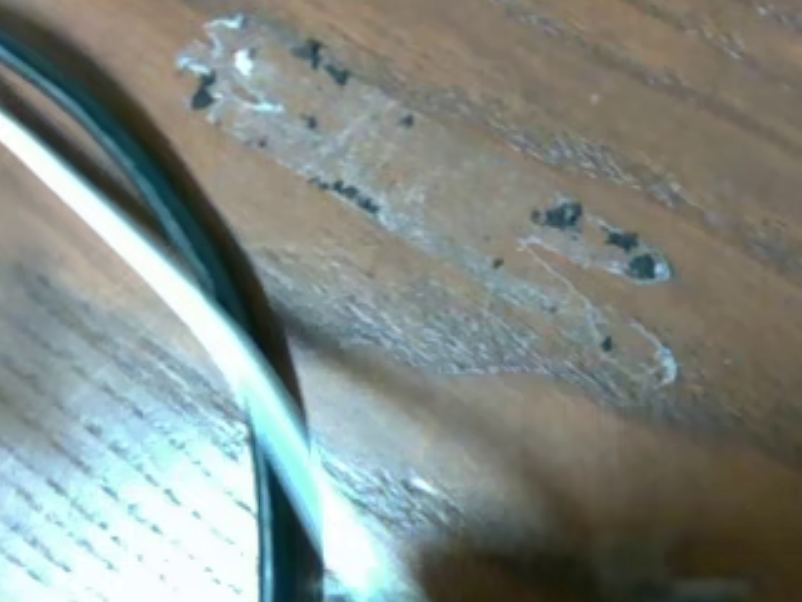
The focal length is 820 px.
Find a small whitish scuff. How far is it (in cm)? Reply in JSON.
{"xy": [484, 209], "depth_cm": 10.7}
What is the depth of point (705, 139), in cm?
10.3
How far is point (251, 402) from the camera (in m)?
0.111
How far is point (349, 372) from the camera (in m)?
0.110
